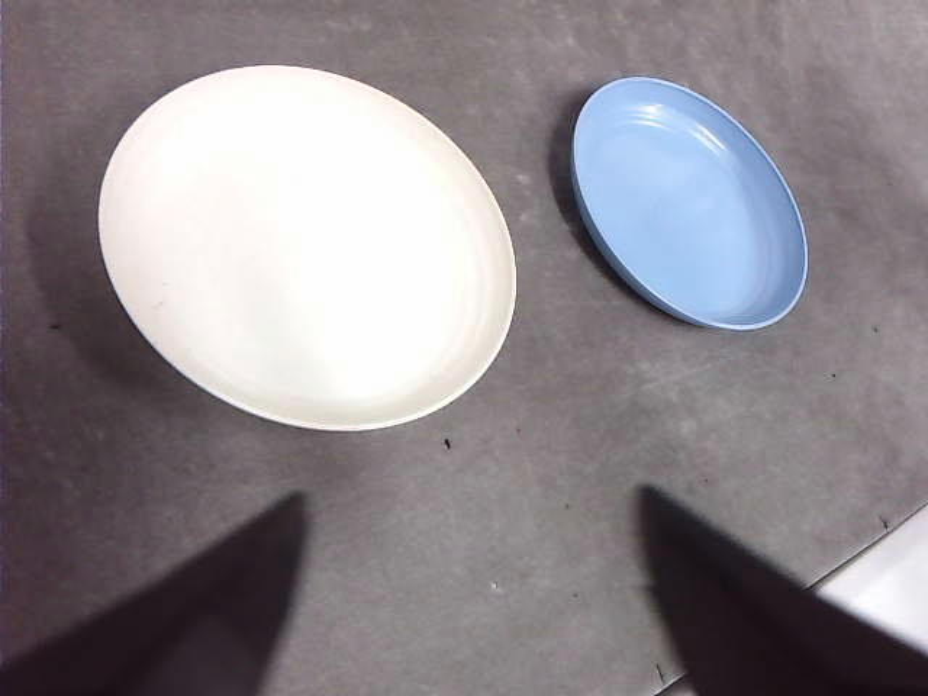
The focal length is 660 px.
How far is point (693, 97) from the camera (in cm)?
50.6
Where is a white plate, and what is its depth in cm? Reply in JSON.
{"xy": [308, 247], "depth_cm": 34.3}
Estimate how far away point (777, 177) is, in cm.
50.8
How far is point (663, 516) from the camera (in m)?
0.11
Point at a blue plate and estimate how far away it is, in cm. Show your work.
Position in the image: (688, 206)
Endpoints: (585, 105), (789, 309)
Size in the image = √((789 − 585)² + (309 − 105)²) = 288 px
Actual size ≈ 19.8 cm
Depth = focal length × actual size ÷ size in the image = 660 × 19.8 ÷ 288 = 45.4 cm
